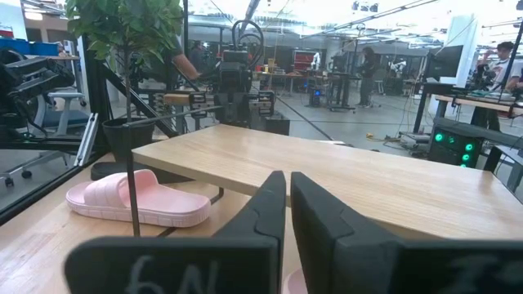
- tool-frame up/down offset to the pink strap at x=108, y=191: 15.8 centimetres down
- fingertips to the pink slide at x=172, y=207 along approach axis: 27.1 centimetres
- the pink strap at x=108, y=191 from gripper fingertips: 40.8 centimetres
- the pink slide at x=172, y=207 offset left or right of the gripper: 15.4 centimetres left
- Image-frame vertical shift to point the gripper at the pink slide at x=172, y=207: down
